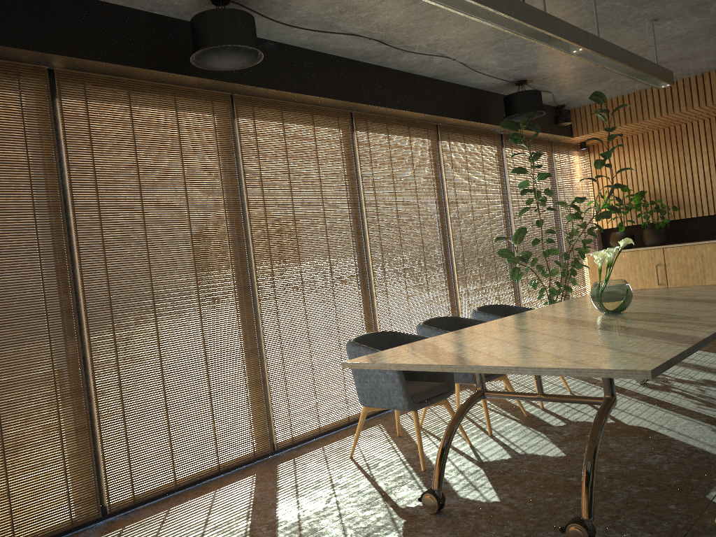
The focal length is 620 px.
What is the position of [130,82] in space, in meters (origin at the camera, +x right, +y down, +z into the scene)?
(-1.68, -1.37, 4.57)

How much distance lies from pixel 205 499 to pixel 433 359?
2.06m

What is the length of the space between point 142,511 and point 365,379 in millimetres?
1810

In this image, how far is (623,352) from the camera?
301cm

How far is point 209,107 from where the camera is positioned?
16.6ft

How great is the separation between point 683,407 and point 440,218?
10.5ft

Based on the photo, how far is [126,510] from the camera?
430cm

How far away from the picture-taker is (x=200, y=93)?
5.00m

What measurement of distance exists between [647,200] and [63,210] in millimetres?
8752

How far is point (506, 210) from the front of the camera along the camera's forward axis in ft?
27.3

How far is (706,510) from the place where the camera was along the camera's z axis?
3.28m

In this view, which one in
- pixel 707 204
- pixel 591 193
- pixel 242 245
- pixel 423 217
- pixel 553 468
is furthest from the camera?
pixel 591 193

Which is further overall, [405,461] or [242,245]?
[242,245]

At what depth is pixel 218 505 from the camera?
4214mm

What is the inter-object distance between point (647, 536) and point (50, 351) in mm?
3630

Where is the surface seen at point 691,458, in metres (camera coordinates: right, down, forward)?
(2.17, 1.24, 4.04)

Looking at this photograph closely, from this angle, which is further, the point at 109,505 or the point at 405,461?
the point at 405,461

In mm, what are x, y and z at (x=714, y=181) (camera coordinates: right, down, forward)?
(5289, -1292, 9205)

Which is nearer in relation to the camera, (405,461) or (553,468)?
(553,468)

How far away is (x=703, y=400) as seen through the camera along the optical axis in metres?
5.35

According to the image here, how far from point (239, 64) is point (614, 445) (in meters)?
3.84

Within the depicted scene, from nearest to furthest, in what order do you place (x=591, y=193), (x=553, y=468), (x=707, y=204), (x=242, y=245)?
(x=553, y=468) < (x=242, y=245) < (x=707, y=204) < (x=591, y=193)

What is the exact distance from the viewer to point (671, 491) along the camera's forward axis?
11.7 ft
